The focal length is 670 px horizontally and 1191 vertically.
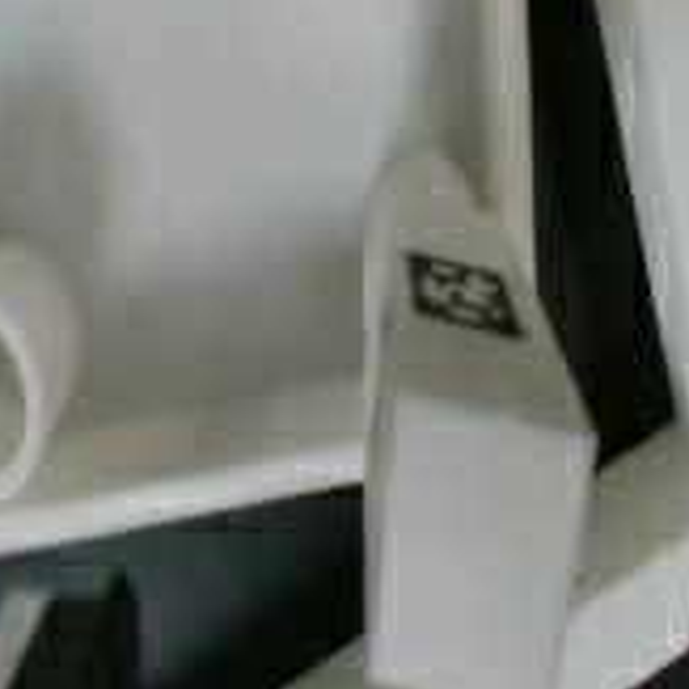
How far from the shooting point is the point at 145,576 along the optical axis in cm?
21.5

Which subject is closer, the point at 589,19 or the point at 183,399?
the point at 589,19

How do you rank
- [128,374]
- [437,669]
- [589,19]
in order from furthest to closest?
1. [128,374]
2. [589,19]
3. [437,669]

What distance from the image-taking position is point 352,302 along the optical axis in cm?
19.1

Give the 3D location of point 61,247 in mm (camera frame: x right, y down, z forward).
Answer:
(-78, -15, 189)

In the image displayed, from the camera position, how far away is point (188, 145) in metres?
0.182

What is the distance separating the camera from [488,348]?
112 mm

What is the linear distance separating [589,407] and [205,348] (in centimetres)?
11.5

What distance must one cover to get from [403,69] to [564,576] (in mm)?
97

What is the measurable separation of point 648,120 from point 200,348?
125 mm

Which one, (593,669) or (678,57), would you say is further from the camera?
(593,669)

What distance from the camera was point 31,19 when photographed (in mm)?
175

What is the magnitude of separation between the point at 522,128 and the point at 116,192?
0.111 meters

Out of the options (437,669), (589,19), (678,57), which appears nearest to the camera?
(437,669)

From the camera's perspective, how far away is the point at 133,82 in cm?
17.8

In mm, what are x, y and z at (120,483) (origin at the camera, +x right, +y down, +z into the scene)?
(-60, 21, 184)

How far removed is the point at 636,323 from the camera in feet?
0.637

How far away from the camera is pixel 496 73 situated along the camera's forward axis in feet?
0.578

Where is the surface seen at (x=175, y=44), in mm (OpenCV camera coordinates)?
(-44, -44, 176)

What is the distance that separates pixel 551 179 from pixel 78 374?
0.139 m

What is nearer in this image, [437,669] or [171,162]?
[437,669]

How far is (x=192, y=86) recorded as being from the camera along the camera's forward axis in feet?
0.584

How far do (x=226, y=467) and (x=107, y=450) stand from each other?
0.040 m
